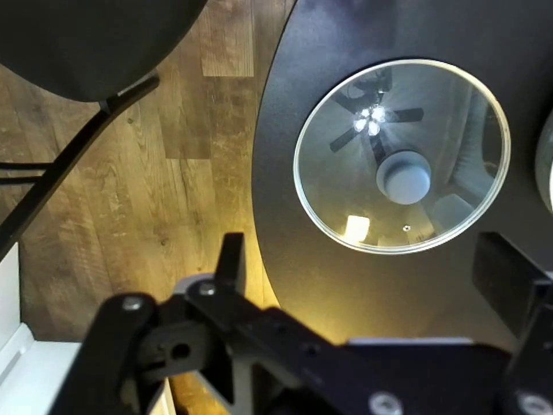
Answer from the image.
Width-wise, the lid seen at (349, 190) comes in at 269 mm.
The distance from the camera to the knob seen at (404, 177) is 503 mm.
